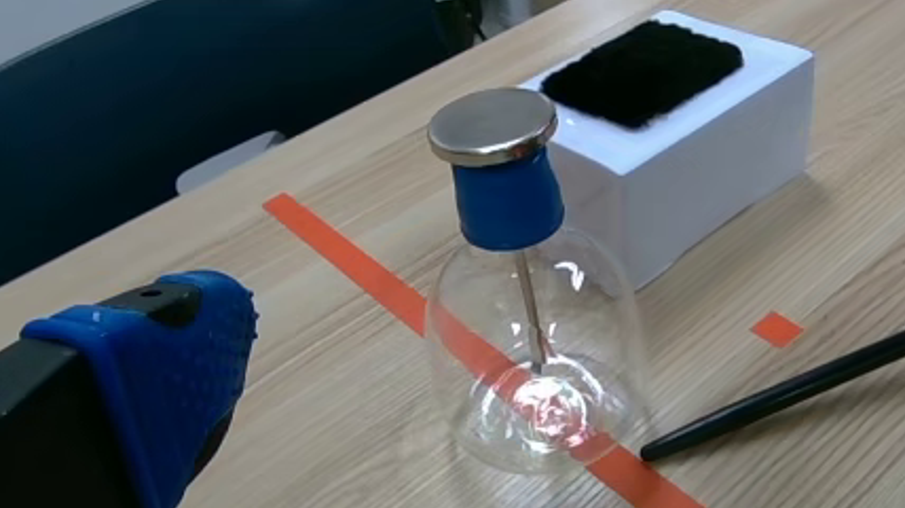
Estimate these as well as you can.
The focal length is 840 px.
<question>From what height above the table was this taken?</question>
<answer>The camera is 11.8 in above the table.</answer>
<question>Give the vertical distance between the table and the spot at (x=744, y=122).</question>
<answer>Relative to the table, the height of the spot at (x=744, y=122) is 2.5 in.</answer>
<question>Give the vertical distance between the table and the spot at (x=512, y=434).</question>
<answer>Measured up from the table, the spot at (x=512, y=434) is at 1.1 in.</answer>
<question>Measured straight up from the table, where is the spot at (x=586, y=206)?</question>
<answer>Relative to the table, the height of the spot at (x=586, y=206) is 1.9 in.</answer>
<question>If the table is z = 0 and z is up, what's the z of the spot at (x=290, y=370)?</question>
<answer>Relative to the table, the height of the spot at (x=290, y=370) is 0.0 in.</answer>
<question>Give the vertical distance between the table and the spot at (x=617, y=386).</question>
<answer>Relative to the table, the height of the spot at (x=617, y=386) is 1.6 in.</answer>
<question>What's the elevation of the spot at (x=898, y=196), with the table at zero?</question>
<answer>Measured up from the table, the spot at (x=898, y=196) is at 0.0 in.</answer>
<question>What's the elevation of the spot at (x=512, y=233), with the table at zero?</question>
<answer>Measured up from the table, the spot at (x=512, y=233) is at 4.6 in.</answer>
